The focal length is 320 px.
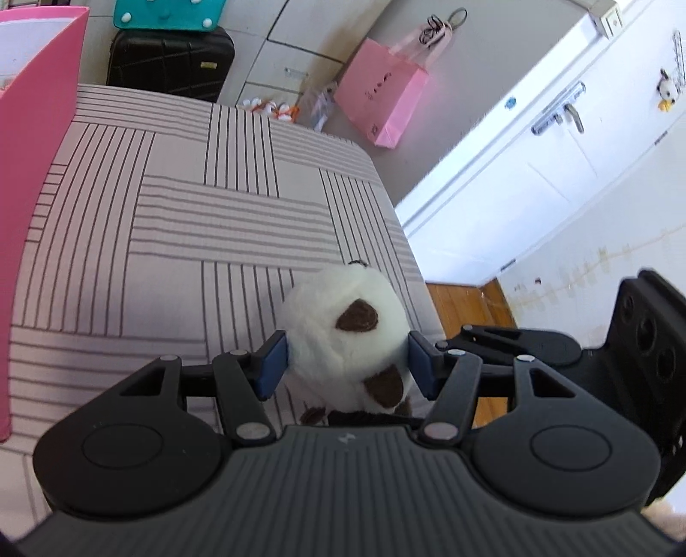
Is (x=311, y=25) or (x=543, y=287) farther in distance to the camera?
(x=543, y=287)

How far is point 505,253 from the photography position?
139.7cm

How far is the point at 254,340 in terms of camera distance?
0.201 m

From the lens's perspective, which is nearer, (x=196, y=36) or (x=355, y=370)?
(x=355, y=370)

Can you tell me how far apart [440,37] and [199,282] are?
2.945 ft

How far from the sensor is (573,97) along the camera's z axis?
60.5 cm

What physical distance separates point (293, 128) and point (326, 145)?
0.154 feet

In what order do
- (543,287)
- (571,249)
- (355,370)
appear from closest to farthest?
1. (355,370)
2. (571,249)
3. (543,287)

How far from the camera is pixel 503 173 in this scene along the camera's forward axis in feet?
2.818

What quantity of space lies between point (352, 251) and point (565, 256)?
1.482 meters

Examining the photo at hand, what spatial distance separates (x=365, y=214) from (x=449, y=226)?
78.0 centimetres

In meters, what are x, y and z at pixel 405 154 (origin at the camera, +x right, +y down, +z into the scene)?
(0.172, -0.310, 0.862)

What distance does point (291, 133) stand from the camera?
1.168 feet

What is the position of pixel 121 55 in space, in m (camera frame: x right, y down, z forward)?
(-0.551, -0.514, 0.509)

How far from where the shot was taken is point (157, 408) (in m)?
0.061

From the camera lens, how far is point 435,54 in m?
0.737

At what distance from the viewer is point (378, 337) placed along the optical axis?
13.7 centimetres

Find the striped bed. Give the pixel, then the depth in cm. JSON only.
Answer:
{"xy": [181, 223], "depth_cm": 21.5}

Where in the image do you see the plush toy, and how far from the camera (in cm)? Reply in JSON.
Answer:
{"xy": [343, 338], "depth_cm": 13.5}
